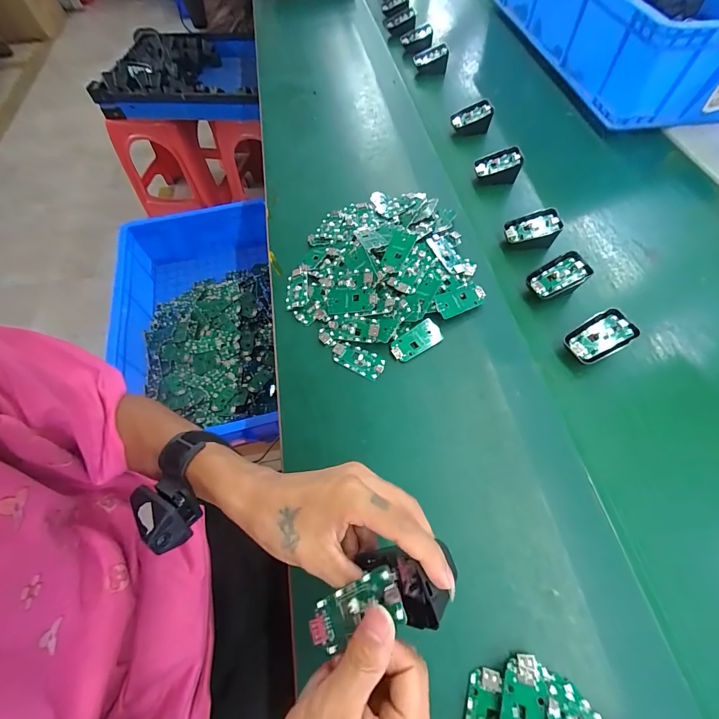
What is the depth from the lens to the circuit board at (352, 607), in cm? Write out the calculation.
Edge pixels: (309, 633), (400, 593)
Actual size across the line of sight ≈ 6.2 cm
Size in pixels = sqrt((400 - 309)^2 + (633 - 593)^2) = 99 px
Focal length ≈ 360 px
Depth = focal length * actual size / size in pixels = 360 * 6.2 / 99 = 22.5 cm
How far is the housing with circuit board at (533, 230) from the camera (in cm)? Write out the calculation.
Edge pixels: (505, 241), (562, 222)
Actual size across the line of sight ≈ 8.4 cm
Size in pixels = sqrt((562 - 505)^2 + (241 - 222)^2) = 60 px
Depth = focal length * actual size / size in pixels = 360 * 8.4 / 60 = 50.4 cm
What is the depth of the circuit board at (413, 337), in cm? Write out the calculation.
Edge pixels: (393, 356), (438, 326)
Actual size across the line of sight ≈ 6.4 cm
Size in pixels = sqrt((438 - 393)^2 + (356 - 326)^2) = 54 px
Depth = focal length * actual size / size in pixels = 360 * 6.4 / 54 = 42.7 cm
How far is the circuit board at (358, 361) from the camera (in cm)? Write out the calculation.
Edge pixels: (332, 347), (383, 371)
Actual size across the line of sight ≈ 6.7 cm
Size in pixels = sqrt((383 - 332)^2 + (371 - 347)^2) = 56 px
Depth = focal length * actual size / size in pixels = 360 * 6.7 / 56 = 43.1 cm
